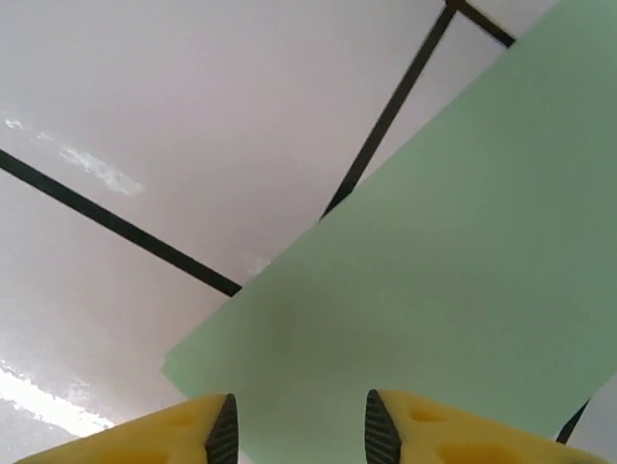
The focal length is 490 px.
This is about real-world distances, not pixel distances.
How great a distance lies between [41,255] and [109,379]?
3.5 centimetres

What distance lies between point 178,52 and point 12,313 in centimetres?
7.7

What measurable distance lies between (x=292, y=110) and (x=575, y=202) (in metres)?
0.090

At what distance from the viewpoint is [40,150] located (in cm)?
11.6

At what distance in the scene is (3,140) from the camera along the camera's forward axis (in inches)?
4.50

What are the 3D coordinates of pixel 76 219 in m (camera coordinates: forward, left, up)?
(0.119, 0.058, 0.003)

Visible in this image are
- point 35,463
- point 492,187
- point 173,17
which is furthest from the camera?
point 492,187

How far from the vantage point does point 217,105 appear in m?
0.125

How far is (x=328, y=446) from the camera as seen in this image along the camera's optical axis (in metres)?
0.135

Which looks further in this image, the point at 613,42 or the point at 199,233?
the point at 613,42

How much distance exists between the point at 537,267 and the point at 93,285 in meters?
0.125

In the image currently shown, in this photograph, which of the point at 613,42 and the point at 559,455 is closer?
the point at 559,455

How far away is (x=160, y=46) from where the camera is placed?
121 mm

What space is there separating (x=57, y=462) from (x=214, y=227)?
7.0 cm

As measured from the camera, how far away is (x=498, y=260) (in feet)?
0.473

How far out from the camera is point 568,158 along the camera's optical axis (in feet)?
0.484

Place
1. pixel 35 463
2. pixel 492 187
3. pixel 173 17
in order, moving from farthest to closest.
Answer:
pixel 492 187, pixel 173 17, pixel 35 463

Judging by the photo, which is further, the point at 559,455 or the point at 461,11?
the point at 461,11

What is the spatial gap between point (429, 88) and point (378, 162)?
0.084 feet

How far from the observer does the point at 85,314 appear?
0.120 meters

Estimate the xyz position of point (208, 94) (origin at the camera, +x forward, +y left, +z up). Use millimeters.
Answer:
(124, 26, 35)

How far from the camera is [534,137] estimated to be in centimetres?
14.5

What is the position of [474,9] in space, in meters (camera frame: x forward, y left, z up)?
(0.139, -0.047, 0.063)
